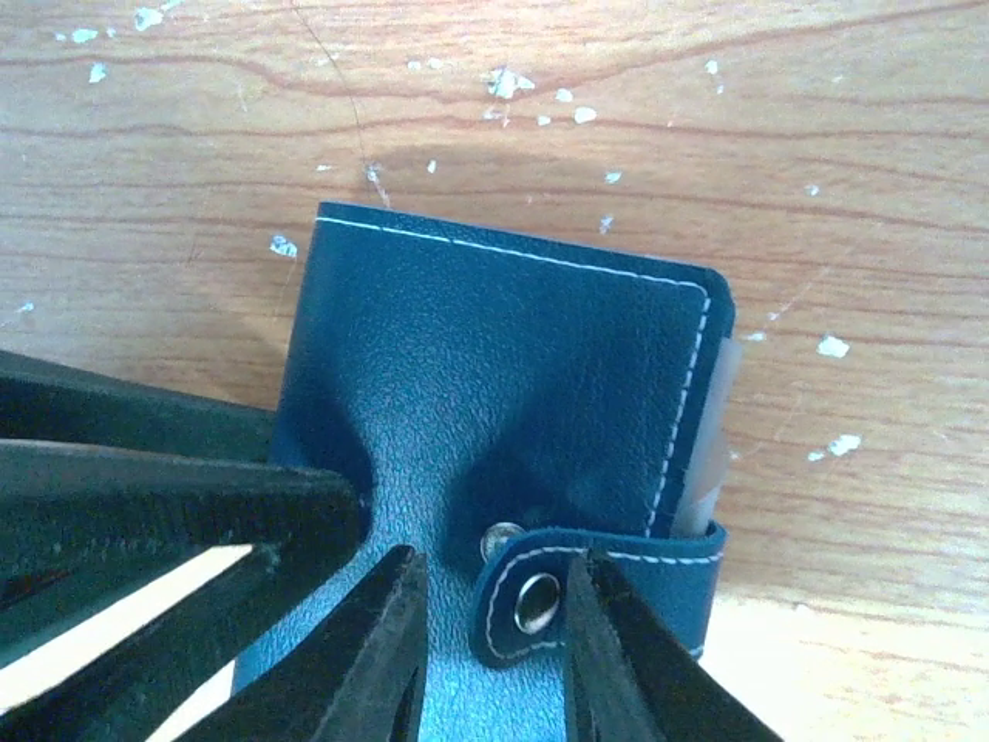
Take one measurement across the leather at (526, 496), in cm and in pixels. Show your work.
Actual size ≈ 8.2 cm
Opposite edges: (272, 451), (723, 532)
Apparent size = √((723 - 272)² + (532 - 451)²) = 458 px
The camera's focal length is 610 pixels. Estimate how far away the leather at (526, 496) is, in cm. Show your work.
Depth = focal length · actual size / apparent size = 610 · 8.2 / 458 = 10.9 cm
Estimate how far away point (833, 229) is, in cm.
10.7
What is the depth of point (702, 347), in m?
0.094
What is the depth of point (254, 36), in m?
0.126
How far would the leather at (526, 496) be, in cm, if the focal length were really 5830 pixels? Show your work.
Depth = focal length · actual size / apparent size = 5830 · 8.2 / 458 = 104.4 cm
